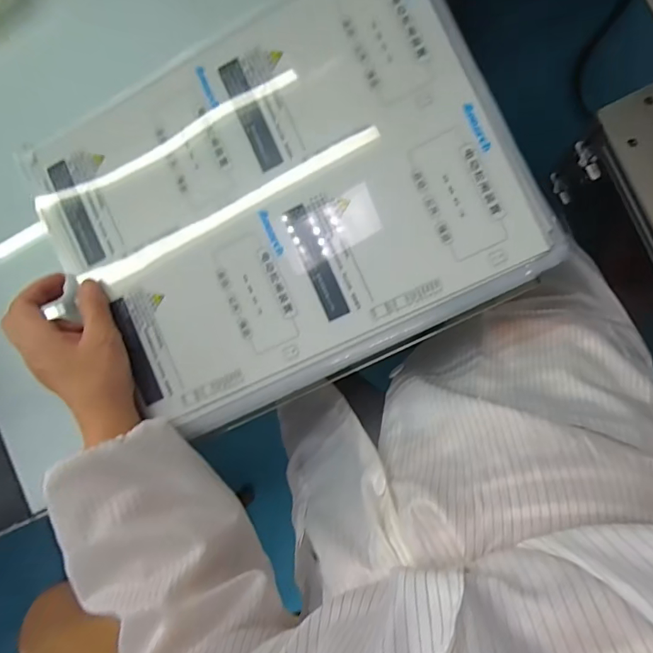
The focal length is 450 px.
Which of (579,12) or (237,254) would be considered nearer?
(237,254)

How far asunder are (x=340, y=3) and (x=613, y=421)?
0.385m

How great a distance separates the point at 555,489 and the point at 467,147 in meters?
0.245

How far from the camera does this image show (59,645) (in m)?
0.945

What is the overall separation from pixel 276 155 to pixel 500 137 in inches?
6.98

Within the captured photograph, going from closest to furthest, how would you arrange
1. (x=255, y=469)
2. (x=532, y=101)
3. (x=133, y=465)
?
1. (x=133, y=465)
2. (x=532, y=101)
3. (x=255, y=469)

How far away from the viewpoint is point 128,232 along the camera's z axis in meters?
0.417

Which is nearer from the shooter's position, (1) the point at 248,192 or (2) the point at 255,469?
(1) the point at 248,192

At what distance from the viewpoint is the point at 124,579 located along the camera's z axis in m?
0.363

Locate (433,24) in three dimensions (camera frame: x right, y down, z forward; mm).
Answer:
(83, -234, 337)

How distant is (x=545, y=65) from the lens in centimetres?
77.3

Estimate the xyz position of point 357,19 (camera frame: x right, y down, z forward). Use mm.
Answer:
(25, -244, 352)

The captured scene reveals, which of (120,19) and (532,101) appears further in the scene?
(532,101)

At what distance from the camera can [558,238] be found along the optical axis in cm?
32.0

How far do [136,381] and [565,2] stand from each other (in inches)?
34.47

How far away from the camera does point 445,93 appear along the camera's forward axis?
13.13 inches

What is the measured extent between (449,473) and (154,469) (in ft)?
0.754

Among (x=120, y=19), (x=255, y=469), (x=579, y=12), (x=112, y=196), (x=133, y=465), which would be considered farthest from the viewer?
(x=255, y=469)

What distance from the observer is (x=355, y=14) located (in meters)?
0.353

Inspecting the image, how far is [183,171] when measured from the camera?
0.397 m

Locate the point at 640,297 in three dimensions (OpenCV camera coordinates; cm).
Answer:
(60.6, -5.7, 81.5)

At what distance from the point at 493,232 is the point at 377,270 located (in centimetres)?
9.4

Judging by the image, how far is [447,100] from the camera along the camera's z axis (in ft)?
1.093
